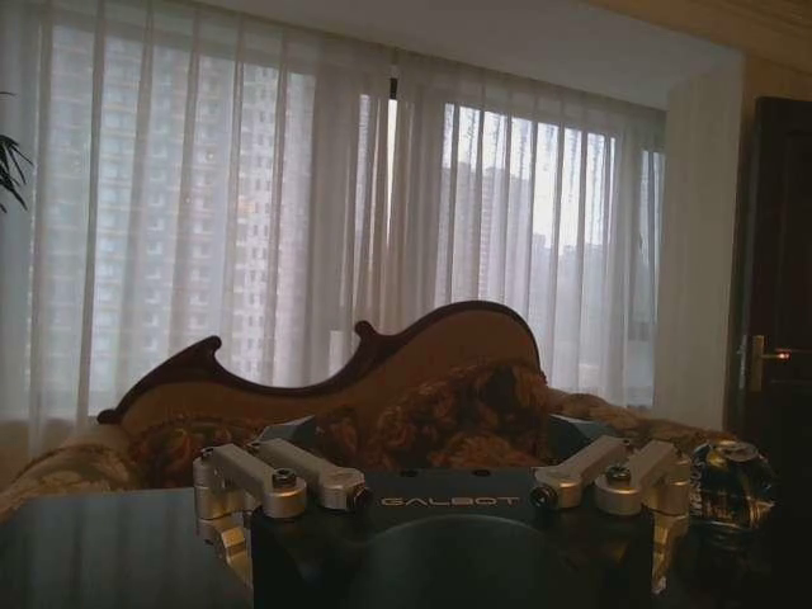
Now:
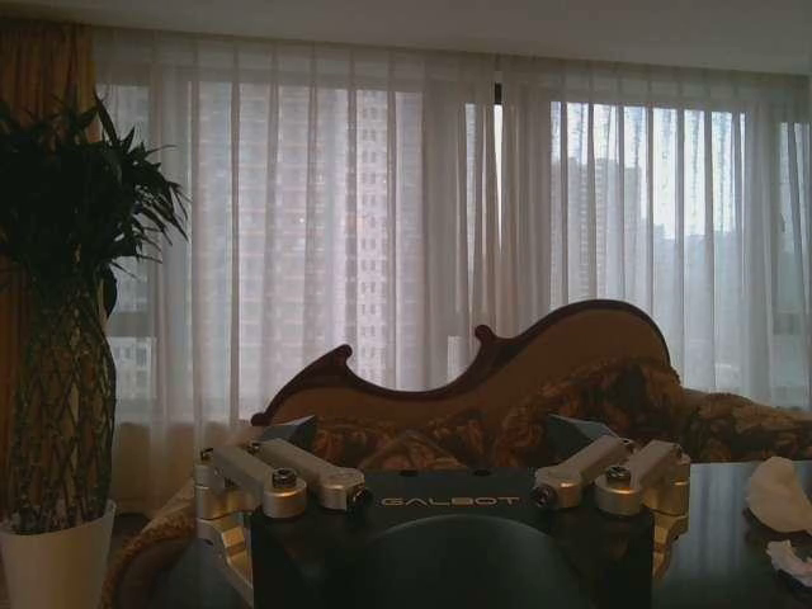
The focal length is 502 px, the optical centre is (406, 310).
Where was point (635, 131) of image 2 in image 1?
[520, 142]
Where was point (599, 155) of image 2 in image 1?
[487, 161]
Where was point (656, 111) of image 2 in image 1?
[541, 125]
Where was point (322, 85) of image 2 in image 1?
[206, 53]
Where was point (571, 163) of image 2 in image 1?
[461, 166]
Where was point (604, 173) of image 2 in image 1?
[491, 179]
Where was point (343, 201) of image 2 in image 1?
[225, 181]
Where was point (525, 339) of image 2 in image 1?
[405, 337]
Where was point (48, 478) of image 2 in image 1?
out of view
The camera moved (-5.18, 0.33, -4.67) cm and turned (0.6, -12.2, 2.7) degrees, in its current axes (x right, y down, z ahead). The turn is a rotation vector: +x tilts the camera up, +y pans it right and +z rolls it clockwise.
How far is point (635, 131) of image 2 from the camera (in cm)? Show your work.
In image 1: (520, 142)
Lens distortion: small
With the camera's turn undone = (520, 142) rotated by (-0.6, 12.2, -2.7) degrees = (630, 128)
Parallax in x = 630 - 635 = -5 px, too small to triangulate
Estimated depth ≈ 278.3 cm
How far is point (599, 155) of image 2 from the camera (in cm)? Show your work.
In image 1: (487, 161)
Lens distortion: small
With the camera's turn undone = (487, 161) rotated by (-0.6, 12.2, -2.7) degrees = (594, 152)
Parallax in x = 594 - 599 = -5 px, too small to triangulate
Estimated depth ≈ 275.8 cm
